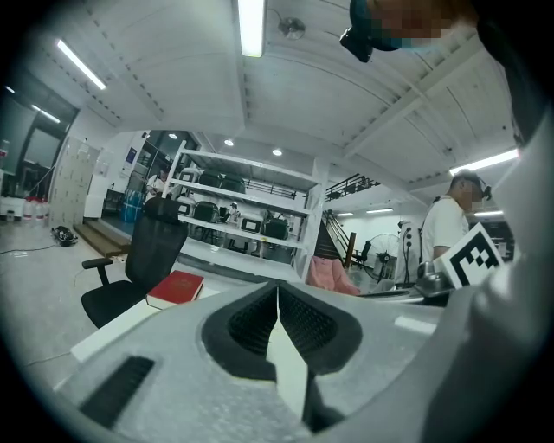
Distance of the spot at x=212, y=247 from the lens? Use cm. It's roughly 191.7 cm from the lens.
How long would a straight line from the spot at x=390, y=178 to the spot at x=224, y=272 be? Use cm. My estimate is 399.3 cm.
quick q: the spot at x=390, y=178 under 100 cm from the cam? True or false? False
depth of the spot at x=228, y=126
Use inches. The spot at x=228, y=126 sits about 82.2 in away.
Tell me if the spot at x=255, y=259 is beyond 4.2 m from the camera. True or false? False
